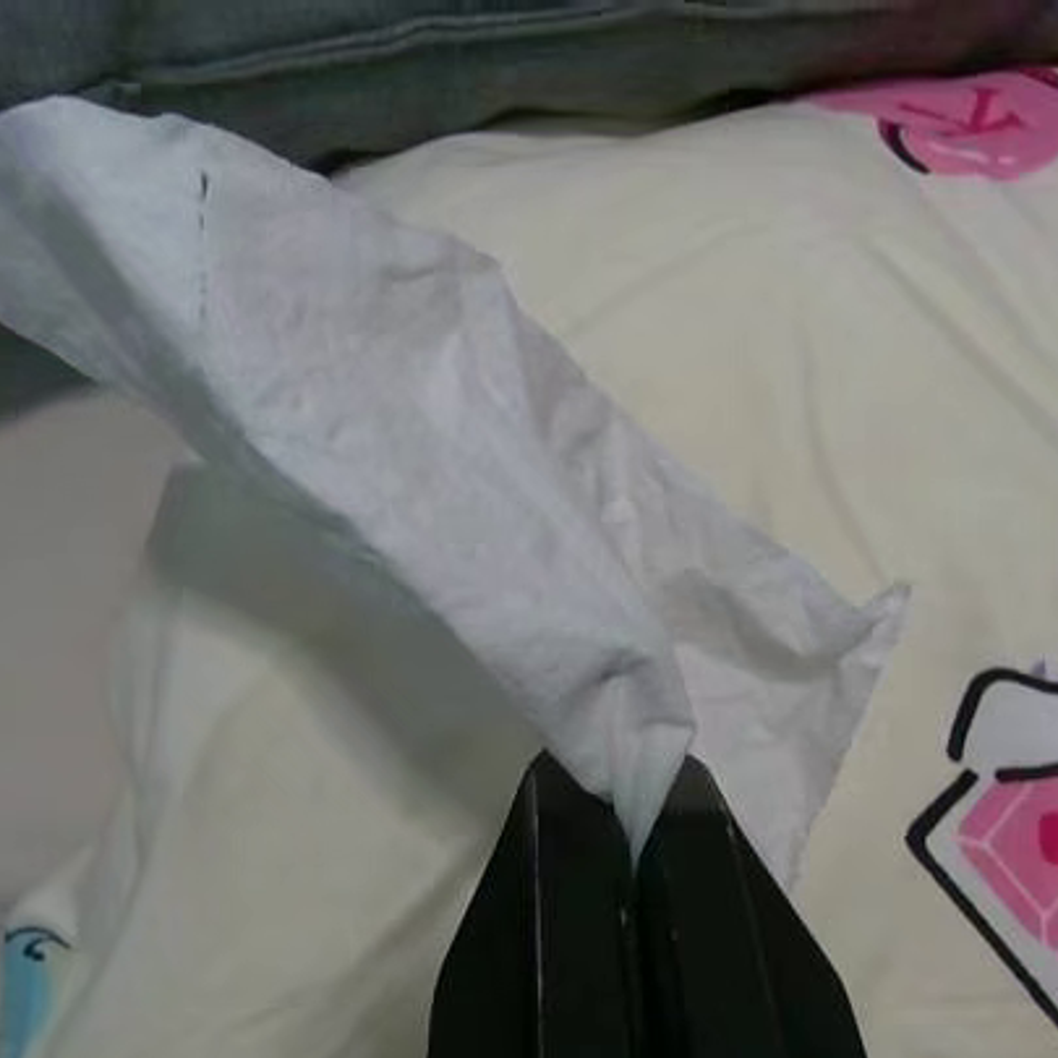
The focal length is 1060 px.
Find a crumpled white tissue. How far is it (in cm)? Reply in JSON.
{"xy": [387, 495], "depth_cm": 9.5}
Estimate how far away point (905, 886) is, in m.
0.177
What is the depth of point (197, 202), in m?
0.097
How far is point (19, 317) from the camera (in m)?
0.108
